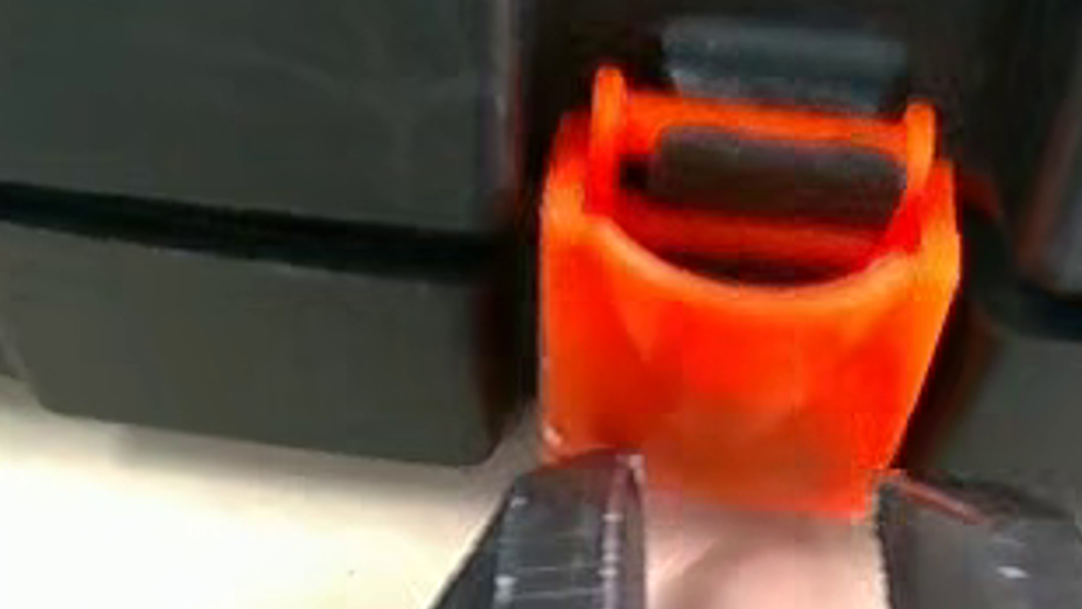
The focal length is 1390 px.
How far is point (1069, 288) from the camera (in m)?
0.09
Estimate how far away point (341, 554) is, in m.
0.12
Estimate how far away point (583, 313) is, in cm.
9.0
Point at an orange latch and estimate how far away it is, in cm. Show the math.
Pixel: (740, 344)
Opposite edges: (542, 272), (942, 318)
Size in the image = sqrt((942 - 542)**2 + (318 - 272)**2) = 403 px
Physical size ~ 2.6 cm
Distance = focal length * physical size / size in the image = 1390 * 2.6 / 403 = 9.0 cm
